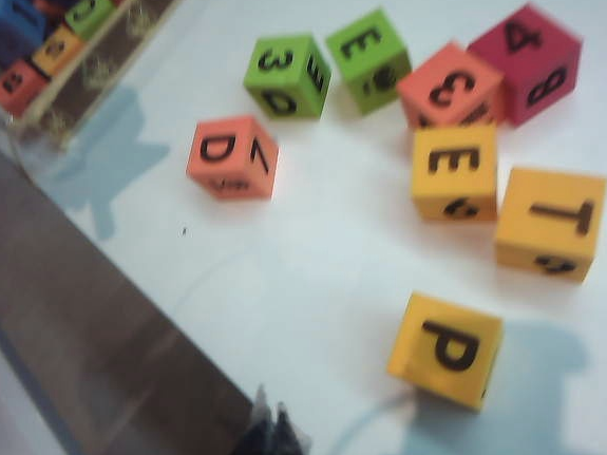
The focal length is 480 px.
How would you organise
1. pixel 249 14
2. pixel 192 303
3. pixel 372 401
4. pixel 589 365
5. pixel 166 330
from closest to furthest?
1. pixel 589 365
2. pixel 372 401
3. pixel 192 303
4. pixel 249 14
5. pixel 166 330

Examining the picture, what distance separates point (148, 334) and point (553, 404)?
1208mm

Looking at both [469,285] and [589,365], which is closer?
[589,365]

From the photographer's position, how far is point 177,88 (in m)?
0.504

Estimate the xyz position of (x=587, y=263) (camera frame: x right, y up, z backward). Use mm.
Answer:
(156, -20, -261)

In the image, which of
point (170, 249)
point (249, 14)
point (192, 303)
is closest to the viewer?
point (192, 303)

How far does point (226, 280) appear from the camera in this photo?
1.279ft

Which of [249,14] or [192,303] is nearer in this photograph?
[192,303]

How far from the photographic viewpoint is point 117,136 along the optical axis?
0.508 metres

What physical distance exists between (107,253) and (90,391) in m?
1.048

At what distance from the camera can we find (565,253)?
0.847ft

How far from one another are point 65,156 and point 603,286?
0.510m

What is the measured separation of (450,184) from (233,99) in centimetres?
25.2

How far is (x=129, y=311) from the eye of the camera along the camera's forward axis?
4.512 feet

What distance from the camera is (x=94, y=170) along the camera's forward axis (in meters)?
0.501

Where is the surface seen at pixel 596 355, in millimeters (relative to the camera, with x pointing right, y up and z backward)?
(171, -74, -275)

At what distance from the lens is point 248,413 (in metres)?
1.135

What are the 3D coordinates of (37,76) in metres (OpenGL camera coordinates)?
(-0.277, 0.157, -0.513)

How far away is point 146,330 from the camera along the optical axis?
1.330 metres

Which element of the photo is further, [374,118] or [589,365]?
[374,118]

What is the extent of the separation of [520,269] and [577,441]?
0.103 metres

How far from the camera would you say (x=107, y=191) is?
1.583 ft

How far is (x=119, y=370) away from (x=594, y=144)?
4.225ft
